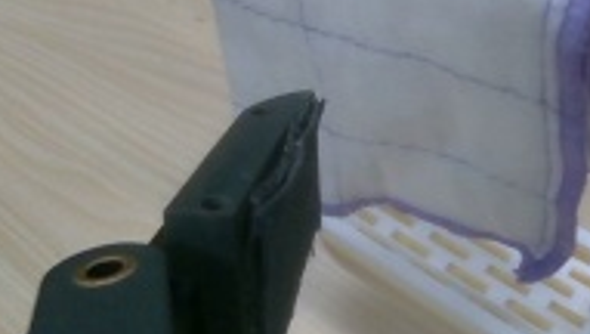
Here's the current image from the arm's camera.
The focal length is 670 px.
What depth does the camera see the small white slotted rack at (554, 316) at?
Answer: around 27.3 cm
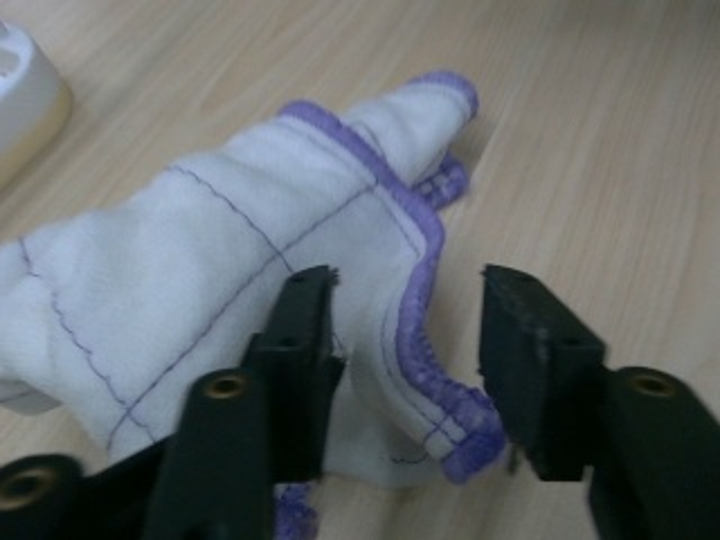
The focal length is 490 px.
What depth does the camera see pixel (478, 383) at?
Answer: around 12.9 cm
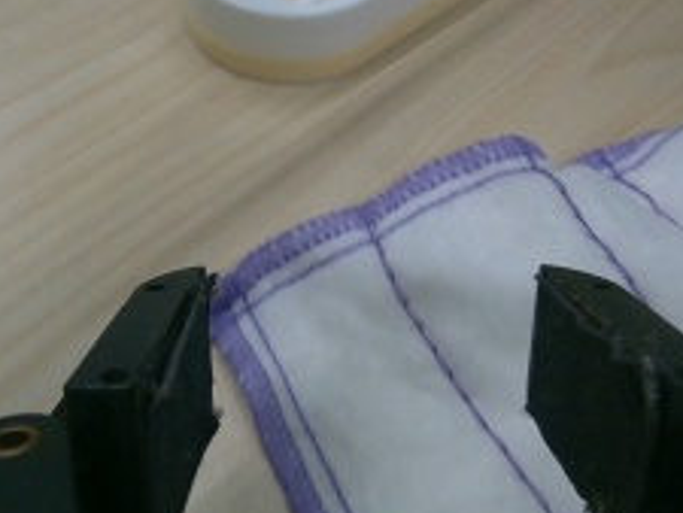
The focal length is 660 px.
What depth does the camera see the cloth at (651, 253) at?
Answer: around 17.4 cm
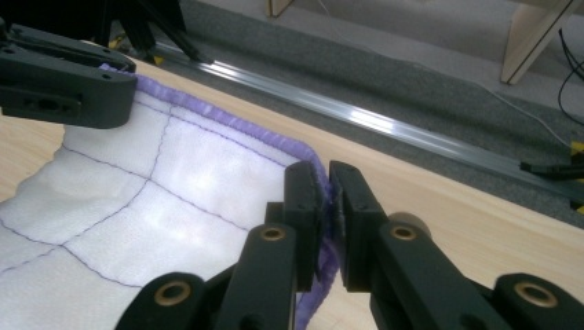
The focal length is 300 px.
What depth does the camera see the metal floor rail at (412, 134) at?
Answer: around 115.3 cm
